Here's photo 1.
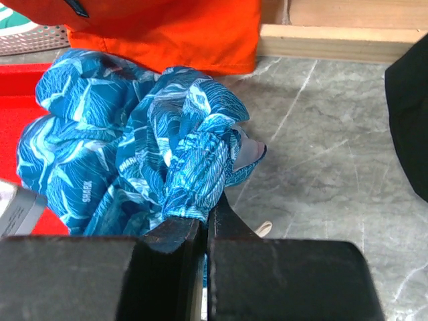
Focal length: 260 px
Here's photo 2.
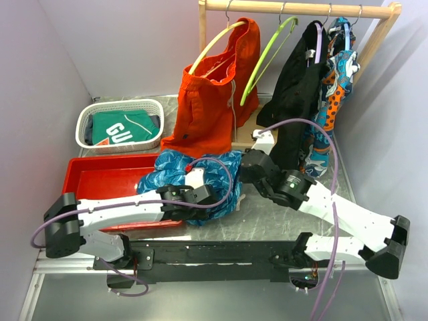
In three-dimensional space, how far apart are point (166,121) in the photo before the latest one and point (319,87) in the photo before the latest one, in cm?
25.7 centimetres
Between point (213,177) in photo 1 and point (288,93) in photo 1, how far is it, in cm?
28.4 centimetres
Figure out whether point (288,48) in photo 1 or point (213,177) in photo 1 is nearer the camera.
point (213,177) in photo 1
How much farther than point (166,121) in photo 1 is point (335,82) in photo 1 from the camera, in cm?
17.2 centimetres
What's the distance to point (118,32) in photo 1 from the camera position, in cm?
38.2 centimetres
